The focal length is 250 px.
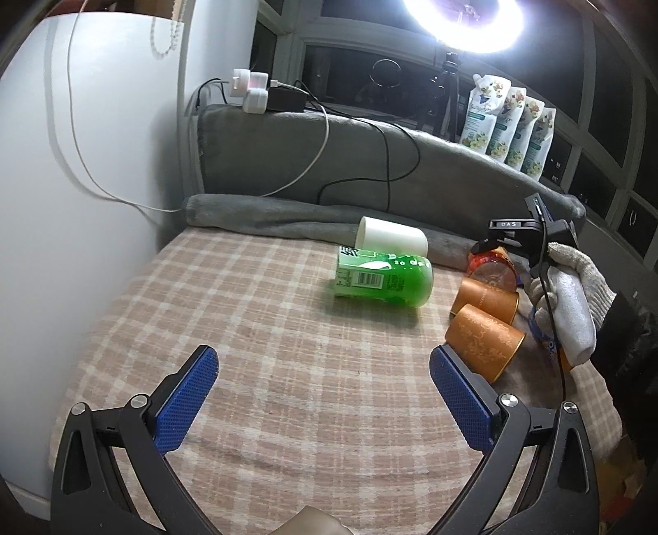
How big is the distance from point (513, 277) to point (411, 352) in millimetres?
191

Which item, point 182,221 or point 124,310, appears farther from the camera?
point 182,221

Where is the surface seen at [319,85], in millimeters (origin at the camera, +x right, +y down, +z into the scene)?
(-20, -839, 905)

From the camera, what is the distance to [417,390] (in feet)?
0.746

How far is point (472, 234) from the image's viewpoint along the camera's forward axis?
0.416 metres

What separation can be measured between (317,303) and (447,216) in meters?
0.282

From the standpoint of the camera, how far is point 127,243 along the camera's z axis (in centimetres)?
31.2

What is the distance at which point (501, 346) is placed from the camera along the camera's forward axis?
20.8cm

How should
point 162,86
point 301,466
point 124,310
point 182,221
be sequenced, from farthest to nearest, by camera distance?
point 182,221
point 162,86
point 124,310
point 301,466

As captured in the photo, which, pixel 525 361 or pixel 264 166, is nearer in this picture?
pixel 525 361

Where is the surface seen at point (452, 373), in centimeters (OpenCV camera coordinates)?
(5.0, 3.9, 8.5)

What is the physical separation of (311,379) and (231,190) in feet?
1.178

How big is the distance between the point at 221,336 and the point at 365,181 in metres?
0.313

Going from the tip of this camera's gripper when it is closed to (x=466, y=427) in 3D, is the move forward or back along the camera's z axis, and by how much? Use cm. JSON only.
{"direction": "back", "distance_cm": 6.3}

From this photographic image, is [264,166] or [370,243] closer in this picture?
[370,243]

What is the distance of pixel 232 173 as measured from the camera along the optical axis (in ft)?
1.329

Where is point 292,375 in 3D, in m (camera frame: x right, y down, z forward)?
(-0.030, 0.096, 0.227)

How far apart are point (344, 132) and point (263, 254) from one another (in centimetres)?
22.5

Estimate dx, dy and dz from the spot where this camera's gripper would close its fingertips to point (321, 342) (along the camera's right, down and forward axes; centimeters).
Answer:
(-0.3, 3.8, 13.3)

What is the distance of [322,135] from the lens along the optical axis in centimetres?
35.2

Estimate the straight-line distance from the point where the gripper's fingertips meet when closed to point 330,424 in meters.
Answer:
0.114

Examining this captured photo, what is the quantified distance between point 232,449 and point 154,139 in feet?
1.466

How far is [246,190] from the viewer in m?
0.423

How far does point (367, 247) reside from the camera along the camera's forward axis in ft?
1.081

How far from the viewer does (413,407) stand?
0.211 m

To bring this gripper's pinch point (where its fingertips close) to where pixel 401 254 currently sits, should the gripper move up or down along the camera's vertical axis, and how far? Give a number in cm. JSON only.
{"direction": "up", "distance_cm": 6.0}

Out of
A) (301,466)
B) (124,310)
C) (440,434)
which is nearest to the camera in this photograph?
(301,466)
